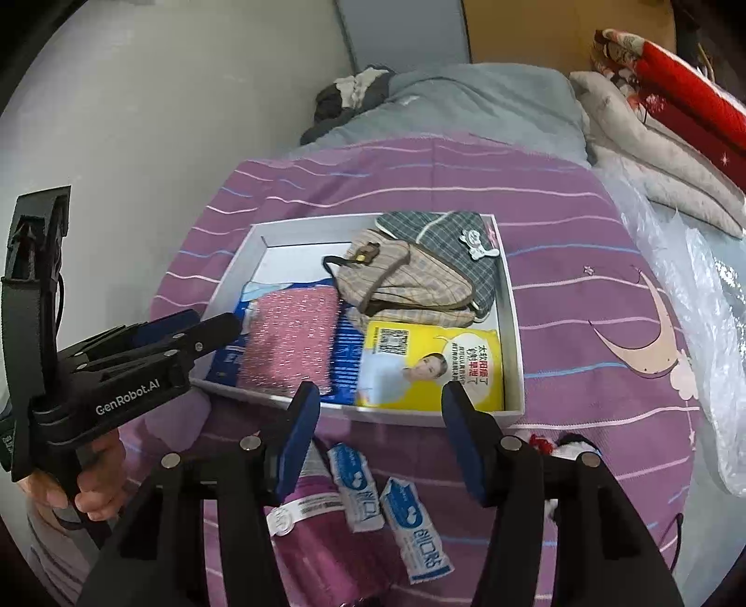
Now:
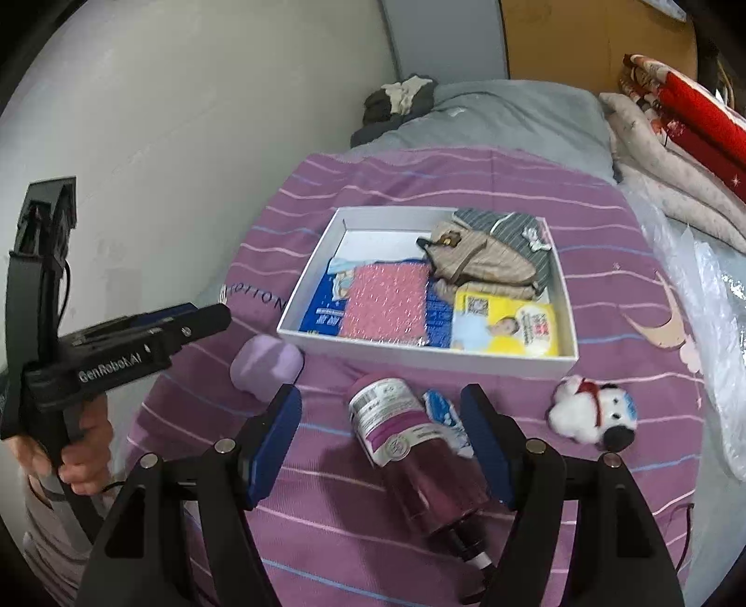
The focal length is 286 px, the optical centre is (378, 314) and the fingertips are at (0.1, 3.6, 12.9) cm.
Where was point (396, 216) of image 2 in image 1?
[318, 227]
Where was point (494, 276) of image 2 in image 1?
[415, 300]
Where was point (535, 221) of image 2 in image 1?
[479, 219]
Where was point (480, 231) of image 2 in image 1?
[402, 241]
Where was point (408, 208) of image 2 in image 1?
[330, 217]
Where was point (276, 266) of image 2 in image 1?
[192, 297]
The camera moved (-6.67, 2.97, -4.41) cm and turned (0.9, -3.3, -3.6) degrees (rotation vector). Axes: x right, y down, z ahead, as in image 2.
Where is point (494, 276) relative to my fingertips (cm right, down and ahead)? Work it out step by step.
Match in image 1: (415, 300)
Lens distortion: too large to triangulate
Depth ≈ 24.2 cm
Right of the camera ≈ 10.5 cm
Down from the camera ≈ -3.4 cm
Offset = (right, down, depth) - fingertips = (10.5, -3.4, 24.2) - (0.1, 3.6, 12.9) = (10.4, -7.0, 11.3) cm
Between the fingers? no
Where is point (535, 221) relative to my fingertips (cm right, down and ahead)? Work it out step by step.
Match in image 1: (479, 219)
Lens distortion: too large to triangulate
Depth ≈ 27.5 cm
Right of the camera ≈ 17.6 cm
Down from the camera ≈ -10.4 cm
Offset = (right, down, depth) - fingertips = (17.6, -10.4, 27.5) - (0.1, 3.6, 12.9) = (17.5, -14.0, 14.6) cm
Between the fingers? no
